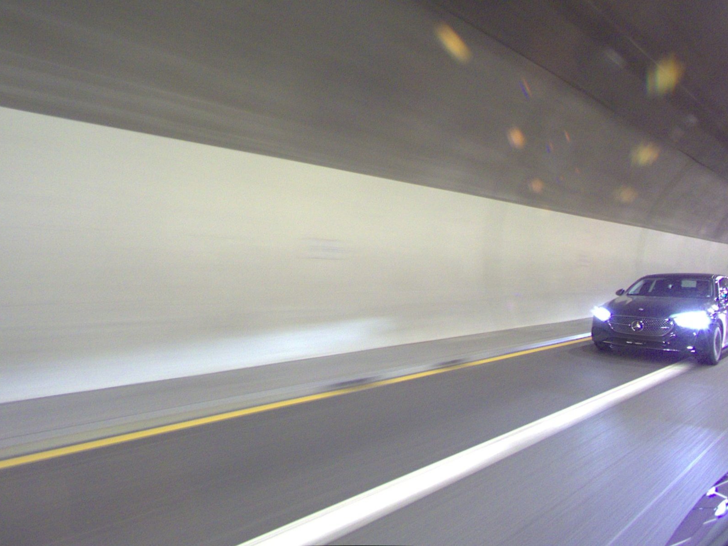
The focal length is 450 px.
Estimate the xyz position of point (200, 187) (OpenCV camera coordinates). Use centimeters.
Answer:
(-224, -112, 614)

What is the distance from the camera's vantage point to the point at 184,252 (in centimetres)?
608

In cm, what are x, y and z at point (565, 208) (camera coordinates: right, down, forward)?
(566, -174, 1277)

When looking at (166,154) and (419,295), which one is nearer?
(166,154)

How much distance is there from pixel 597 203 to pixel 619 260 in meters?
3.11

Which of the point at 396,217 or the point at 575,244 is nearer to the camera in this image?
the point at 396,217

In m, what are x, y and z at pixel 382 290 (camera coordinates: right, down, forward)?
(0.34, 0.31, 8.37)

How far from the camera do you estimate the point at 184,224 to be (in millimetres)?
6082

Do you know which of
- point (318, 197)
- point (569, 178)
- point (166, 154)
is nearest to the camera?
point (166, 154)

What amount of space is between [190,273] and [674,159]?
1591 centimetres

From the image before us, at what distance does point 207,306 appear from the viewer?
619 centimetres

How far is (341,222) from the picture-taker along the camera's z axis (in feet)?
25.6

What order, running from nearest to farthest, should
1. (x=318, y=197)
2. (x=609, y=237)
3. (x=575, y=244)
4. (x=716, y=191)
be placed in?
(x=318, y=197) → (x=575, y=244) → (x=609, y=237) → (x=716, y=191)

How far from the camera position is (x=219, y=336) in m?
6.21

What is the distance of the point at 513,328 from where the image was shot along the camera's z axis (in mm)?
10643

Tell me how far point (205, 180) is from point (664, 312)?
7.49 m

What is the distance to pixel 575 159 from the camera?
1187cm

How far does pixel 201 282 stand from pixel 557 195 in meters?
9.83

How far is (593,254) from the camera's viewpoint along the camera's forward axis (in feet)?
47.2

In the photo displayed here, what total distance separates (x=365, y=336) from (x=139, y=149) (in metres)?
4.43

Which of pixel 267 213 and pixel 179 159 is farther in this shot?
pixel 267 213

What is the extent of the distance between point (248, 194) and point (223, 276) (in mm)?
1207

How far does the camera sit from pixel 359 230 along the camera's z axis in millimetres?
8073
